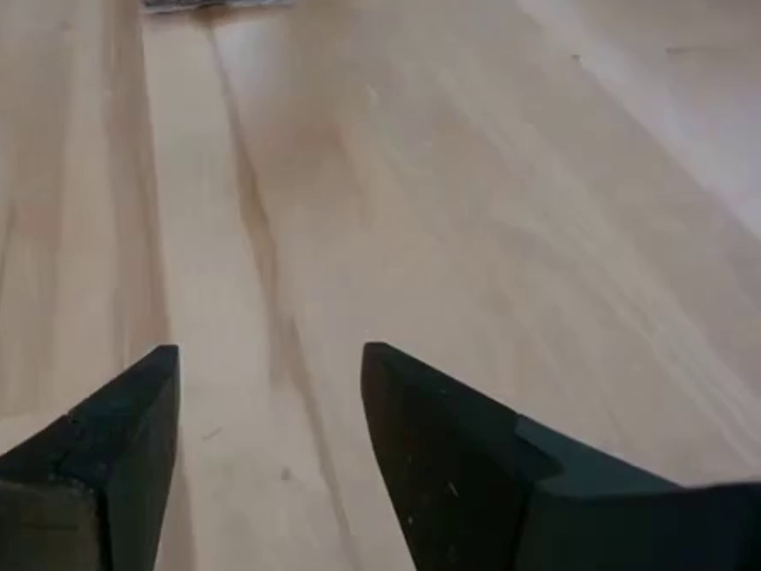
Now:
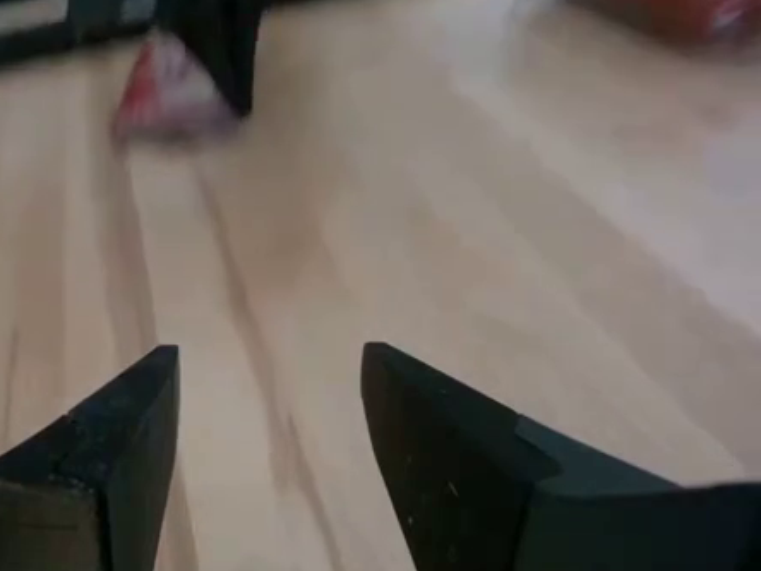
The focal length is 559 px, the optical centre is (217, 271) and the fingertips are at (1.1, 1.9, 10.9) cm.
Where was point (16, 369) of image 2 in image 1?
[10, 249]
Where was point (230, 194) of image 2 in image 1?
[250, 78]
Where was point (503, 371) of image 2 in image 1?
[518, 289]
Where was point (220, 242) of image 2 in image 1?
[234, 128]
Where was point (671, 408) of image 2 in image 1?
[696, 343]
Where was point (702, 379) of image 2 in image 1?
[735, 316]
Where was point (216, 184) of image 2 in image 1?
[236, 66]
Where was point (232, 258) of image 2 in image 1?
[245, 146]
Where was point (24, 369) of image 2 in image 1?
[19, 251]
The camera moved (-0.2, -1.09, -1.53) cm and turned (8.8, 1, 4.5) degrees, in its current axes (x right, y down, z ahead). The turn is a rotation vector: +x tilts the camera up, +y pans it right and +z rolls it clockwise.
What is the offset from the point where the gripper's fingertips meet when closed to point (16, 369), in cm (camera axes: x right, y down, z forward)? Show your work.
Match in image 1: (10, 249)
Lens distortion: small
With the camera's turn undone = (10, 249) rotated by (-8.8, -1, -4.5) degrees = (-1, 352)
Disparity in x = -1 - 16 = -17 px
Pixels from centre = -1 - 217 = -218 px
Depth = (focal length * move right - pixels from centre * move ahead) / disparity = (559 * (-0.2) - (-218) * (-1.53)) / (-17) = (-111.8 - 333.54) / (-17) = -445.34 / (-17) = 26.2 cm
Right of the camera = (x - centre x) * depth / focal length = (16 - 217) * 26.2 / 559 = -9.4 cm
Down from the camera = (y - centre y) * depth / focal length = (369 - 271) * 26.2 / 559 = 4.6 cm
Offset = (right, down, depth) - fingertips = (-9.4, 4.6, 26.2) - (1.1, 1.9, 10.9) = (-10.5, 2.7, 15.3) cm
Would the fingertips close on that exact spot? no
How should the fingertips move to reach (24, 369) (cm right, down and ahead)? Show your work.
Match in image 1: (19, 251)
Lens distortion: small, but there's too little parallax to triangulate reliably
Estimated depth ~ 26.2 cm
Right of the camera = (x - centre x) * depth / focal length = (24 - 217) * 26.2 / 559 = -9.0 cm
Down from the camera = (y - centre y) * depth / focal length = (369 - 271) * 26.2 / 559 = 4.6 cm
Offset = (right, down, depth) - fingertips = (-9.0, 4.6, 26.2) - (1.1, 1.9, 10.9) = (-10.1, 2.7, 15.3) cm
Would the fingertips close on that exact spot? no
